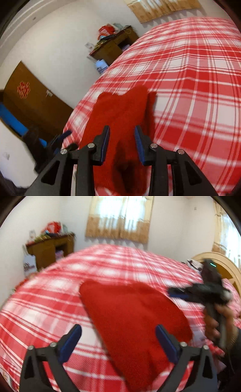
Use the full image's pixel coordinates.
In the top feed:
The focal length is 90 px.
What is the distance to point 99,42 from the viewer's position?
4.876 feet

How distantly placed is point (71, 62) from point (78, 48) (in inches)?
14.00

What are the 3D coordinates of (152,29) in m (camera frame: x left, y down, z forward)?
(-0.380, -0.903, 0.798)

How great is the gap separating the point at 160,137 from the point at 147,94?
0.09m

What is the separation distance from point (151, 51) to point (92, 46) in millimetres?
1799

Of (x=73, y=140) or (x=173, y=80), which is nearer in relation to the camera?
(x=173, y=80)

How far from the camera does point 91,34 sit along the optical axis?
1713 millimetres

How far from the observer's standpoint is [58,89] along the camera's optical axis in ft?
5.14

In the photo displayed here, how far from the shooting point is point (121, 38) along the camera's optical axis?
165.8cm

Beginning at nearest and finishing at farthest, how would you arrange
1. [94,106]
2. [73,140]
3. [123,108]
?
1. [123,108]
2. [94,106]
3. [73,140]

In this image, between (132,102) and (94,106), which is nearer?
(132,102)

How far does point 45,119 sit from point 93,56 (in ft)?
5.58

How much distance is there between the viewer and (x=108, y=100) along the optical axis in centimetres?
26.5

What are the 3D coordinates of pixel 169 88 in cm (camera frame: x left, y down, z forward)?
(-12.2, -3.8, 20.6)

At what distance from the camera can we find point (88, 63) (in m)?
1.87

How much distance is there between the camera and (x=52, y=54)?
1.33 meters

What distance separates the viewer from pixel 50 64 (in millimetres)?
1352
